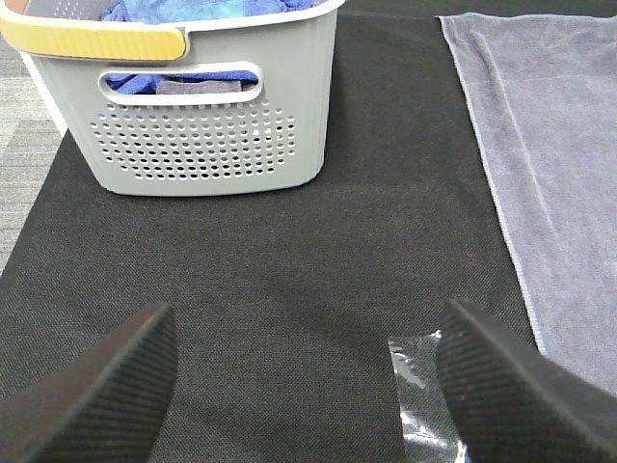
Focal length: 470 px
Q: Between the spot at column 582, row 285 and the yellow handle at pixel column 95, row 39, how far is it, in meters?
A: 0.423 m.
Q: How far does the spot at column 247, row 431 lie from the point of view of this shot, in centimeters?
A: 33.3 cm.
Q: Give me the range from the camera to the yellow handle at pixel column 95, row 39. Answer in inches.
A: 12.4 in.
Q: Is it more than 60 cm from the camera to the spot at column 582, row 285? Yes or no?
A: No.
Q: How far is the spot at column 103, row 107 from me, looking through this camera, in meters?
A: 0.373 m.
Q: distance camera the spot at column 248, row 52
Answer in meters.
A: 0.339 m.
